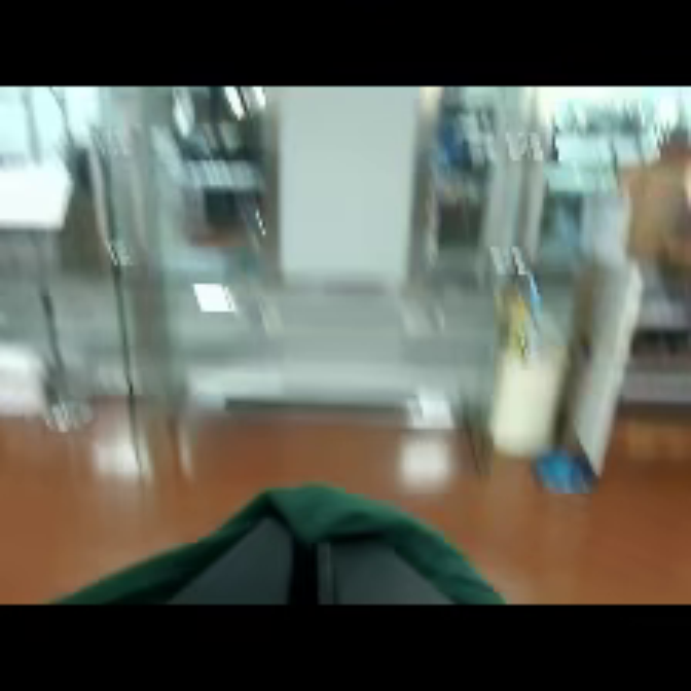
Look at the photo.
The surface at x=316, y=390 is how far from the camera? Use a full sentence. The range from the camera to the surface at x=316, y=390 is 147.1 centimeters.
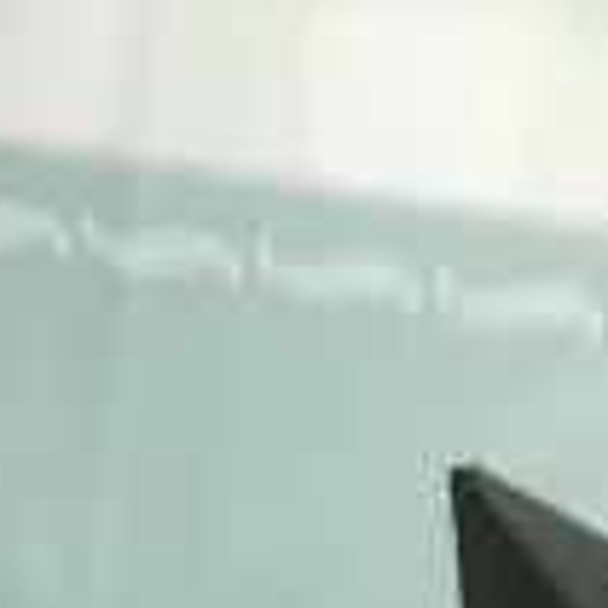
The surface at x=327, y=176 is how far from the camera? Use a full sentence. The range from the camera to the surface at x=327, y=176 is 27.0 centimeters.
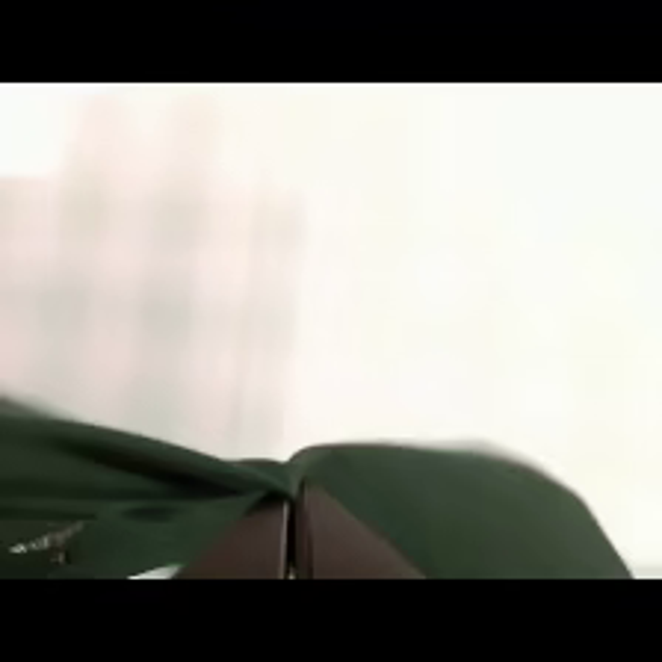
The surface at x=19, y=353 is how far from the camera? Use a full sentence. The range from the camera to the surface at x=19, y=353 is 51.5 centimeters.
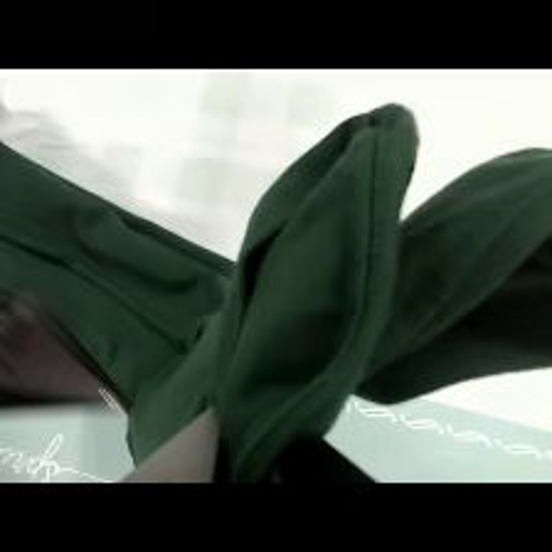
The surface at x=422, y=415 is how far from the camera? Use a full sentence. The range from the camera to the surface at x=422, y=415 is 43.9 centimeters.
